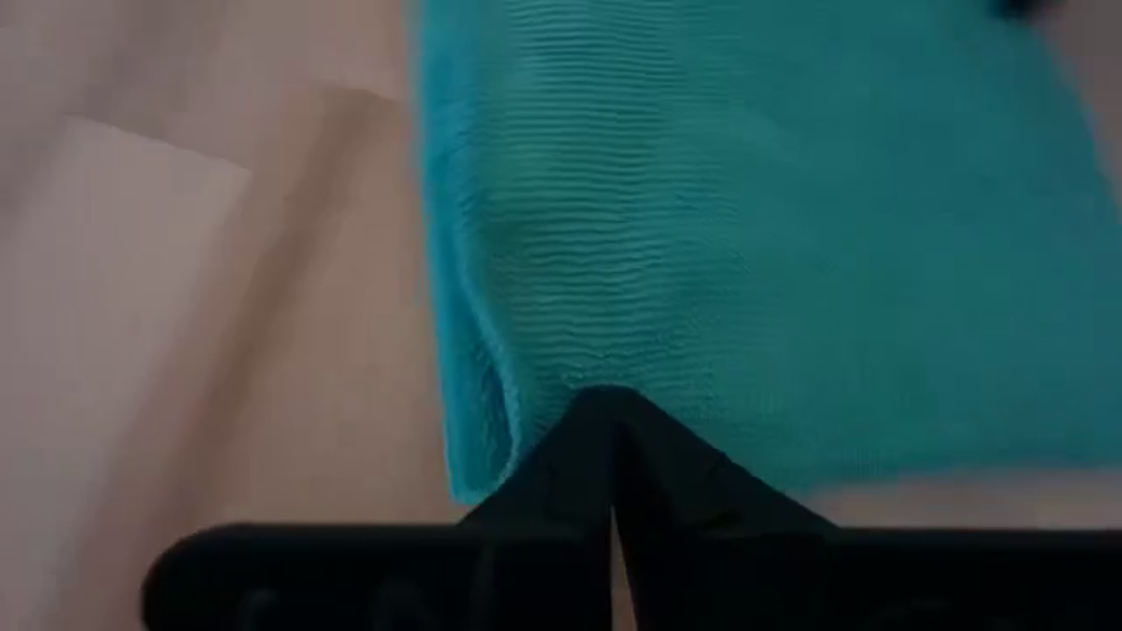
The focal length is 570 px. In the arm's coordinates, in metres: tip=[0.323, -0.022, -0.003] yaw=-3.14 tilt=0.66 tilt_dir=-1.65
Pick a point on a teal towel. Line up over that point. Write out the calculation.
Teal towel: pixel (774, 225)
Going straight down, the gripper lands at: (614, 422)
Gap right in the picture ≈ 0.035 m
Gap up in the picture ≈ 0.042 m
Picture right, in the arm's axes = (cos(yaw), sin(yaw)) = (cos(-3.14), sin(-3.14)) = (-1.000, -0.002)
Picture up, in the arm's axes = (-sin(yaw), cos(yaw)) = (0.002, -1.000)
Move = gap right × picture right + gap up × picture up = 0.035 × (-1.000, -0.002) + 0.042 × (0.002, -1.000) = (-0.035, -0.042) m
Target = tip + move = (0.323, -0.022) + (-0.035, -0.042) = (0.288, -0.064) m
Distance to move = √((-0.035)² + (-0.042)²) = 0.055 m
Lined up to begin with (within 0.02 m)? 0.055 ≥ 0.02, so no
